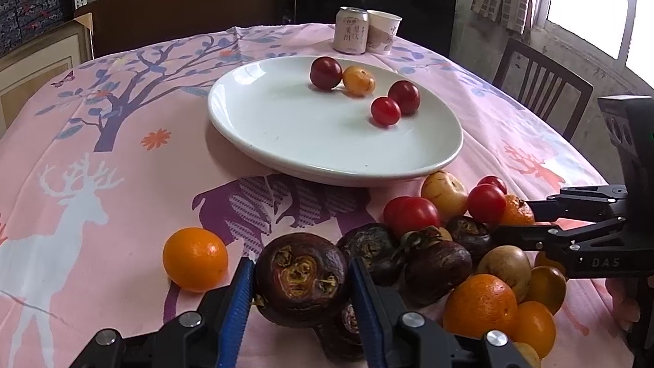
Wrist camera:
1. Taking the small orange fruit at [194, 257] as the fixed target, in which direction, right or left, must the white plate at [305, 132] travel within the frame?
Left.
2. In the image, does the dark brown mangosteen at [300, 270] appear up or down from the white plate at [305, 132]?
Down.
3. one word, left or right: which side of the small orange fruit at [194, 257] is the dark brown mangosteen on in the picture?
Right.
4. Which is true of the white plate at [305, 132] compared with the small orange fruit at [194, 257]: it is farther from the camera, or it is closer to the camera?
Farther.
